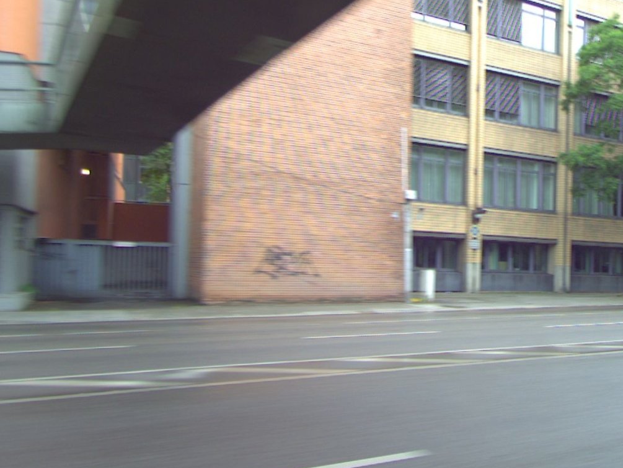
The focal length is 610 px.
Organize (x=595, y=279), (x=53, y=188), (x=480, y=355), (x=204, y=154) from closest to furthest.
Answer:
(x=480, y=355) → (x=204, y=154) → (x=53, y=188) → (x=595, y=279)

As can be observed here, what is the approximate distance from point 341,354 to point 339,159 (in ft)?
46.4

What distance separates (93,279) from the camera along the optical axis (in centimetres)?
2325

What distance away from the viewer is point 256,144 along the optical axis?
21.3 m

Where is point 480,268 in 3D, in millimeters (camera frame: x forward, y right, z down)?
(30132, 8605, 1659)

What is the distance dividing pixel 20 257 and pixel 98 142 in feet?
17.6

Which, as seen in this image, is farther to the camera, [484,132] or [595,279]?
[595,279]

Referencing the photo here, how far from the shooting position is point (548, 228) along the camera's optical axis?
31.1m

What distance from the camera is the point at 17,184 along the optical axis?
808 inches

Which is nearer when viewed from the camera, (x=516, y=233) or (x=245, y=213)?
(x=245, y=213)

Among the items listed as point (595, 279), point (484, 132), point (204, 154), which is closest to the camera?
point (204, 154)

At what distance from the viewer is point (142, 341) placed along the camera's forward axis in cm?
1094

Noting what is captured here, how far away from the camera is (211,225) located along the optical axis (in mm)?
20752

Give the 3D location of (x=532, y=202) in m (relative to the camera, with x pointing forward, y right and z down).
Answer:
(31.54, 11.92, -1.66)

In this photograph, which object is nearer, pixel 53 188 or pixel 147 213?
pixel 53 188

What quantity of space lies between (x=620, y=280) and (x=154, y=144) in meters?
26.9

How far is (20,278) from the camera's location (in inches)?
852

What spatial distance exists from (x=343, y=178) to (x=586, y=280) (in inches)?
709

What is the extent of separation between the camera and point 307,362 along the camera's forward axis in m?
8.20

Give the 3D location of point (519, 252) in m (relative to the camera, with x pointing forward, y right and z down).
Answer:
(31.56, 11.21, 0.91)

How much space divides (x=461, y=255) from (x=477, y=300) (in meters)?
7.29

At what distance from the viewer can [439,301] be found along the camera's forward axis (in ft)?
69.2

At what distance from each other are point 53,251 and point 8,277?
2.96 metres
